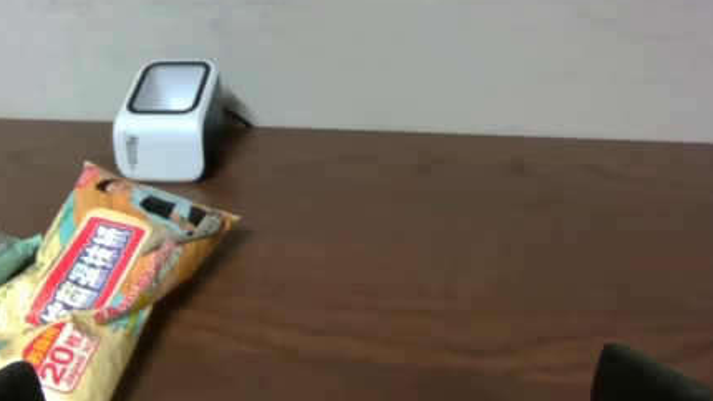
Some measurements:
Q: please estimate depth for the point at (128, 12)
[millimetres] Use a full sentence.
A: The point at (128, 12) sits 570 millimetres from the camera.
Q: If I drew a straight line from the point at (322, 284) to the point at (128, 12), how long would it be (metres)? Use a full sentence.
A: Measured point to point, the point at (322, 284) and the point at (128, 12) are 0.398 metres apart.
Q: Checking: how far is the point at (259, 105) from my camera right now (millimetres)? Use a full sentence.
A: The distance from the camera to the point at (259, 105) is 611 millimetres.
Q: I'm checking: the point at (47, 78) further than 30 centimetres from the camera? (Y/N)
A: Y
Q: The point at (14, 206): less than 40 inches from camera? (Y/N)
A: Y
